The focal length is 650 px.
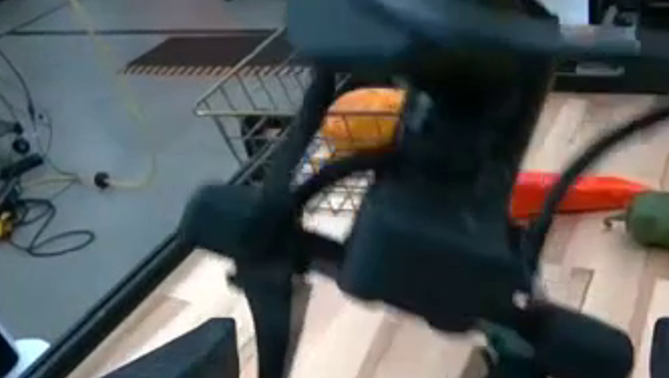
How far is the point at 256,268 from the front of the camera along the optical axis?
0.257m

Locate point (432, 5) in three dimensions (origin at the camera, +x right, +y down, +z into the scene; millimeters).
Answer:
(28, -52, 186)

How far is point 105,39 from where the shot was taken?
4404 millimetres

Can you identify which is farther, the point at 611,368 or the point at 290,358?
the point at 290,358

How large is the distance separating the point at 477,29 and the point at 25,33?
5.403 metres

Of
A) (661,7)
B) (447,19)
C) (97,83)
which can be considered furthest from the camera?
(97,83)

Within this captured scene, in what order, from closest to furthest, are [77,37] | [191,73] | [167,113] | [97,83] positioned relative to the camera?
1. [167,113]
2. [191,73]
3. [97,83]
4. [77,37]

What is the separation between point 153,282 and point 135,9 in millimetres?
4532

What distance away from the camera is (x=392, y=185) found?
222mm

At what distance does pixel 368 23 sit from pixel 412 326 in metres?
0.317

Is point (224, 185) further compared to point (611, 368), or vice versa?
point (224, 185)

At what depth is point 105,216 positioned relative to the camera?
99.11 inches

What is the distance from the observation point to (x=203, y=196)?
25.9 cm

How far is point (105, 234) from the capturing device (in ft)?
7.882

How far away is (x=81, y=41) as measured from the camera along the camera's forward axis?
14.844 feet

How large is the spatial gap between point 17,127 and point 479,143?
336.9 centimetres

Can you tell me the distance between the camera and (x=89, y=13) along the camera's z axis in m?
4.938

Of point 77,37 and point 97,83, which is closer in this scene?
point 97,83

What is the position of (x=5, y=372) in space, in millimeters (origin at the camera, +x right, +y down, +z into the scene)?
(-901, 508, 1829)

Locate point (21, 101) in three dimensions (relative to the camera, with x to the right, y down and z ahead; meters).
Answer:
(-1.589, -0.439, 3.486)

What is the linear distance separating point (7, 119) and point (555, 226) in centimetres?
337.9

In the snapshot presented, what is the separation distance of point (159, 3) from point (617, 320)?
474.5 cm

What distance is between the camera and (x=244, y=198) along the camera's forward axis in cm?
26.2
